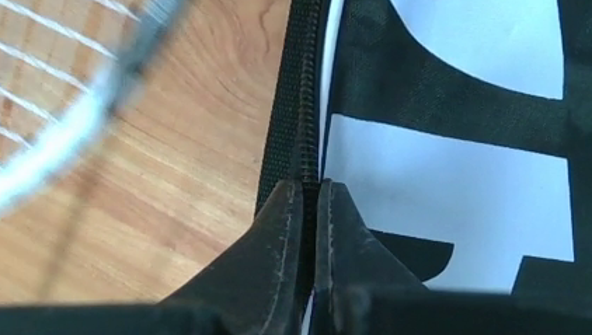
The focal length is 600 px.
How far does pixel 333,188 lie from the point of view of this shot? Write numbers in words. Fourteen centimetres
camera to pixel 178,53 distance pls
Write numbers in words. Twenty-six centimetres
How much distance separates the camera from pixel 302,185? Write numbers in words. Fourteen centimetres
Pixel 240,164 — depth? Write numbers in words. Twenty-six centimetres
